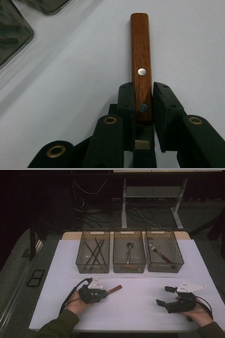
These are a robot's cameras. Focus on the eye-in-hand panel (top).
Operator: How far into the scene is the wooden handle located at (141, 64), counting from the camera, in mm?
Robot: 98
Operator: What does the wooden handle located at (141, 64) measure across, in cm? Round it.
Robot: 1
